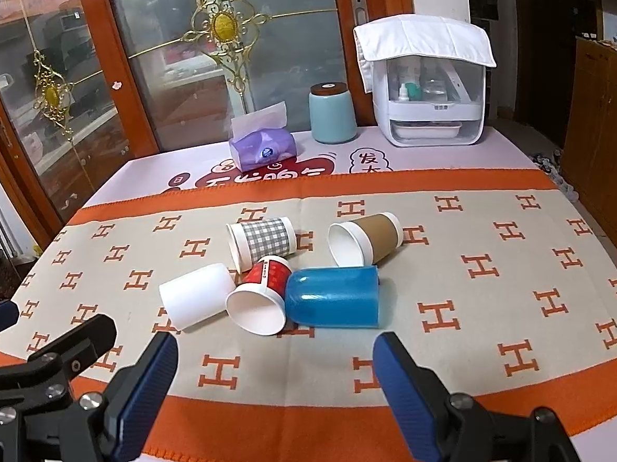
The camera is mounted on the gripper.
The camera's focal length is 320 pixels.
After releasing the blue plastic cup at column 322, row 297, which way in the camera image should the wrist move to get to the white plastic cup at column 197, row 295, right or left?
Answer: left
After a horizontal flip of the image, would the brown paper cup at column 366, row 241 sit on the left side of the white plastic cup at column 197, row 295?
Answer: yes
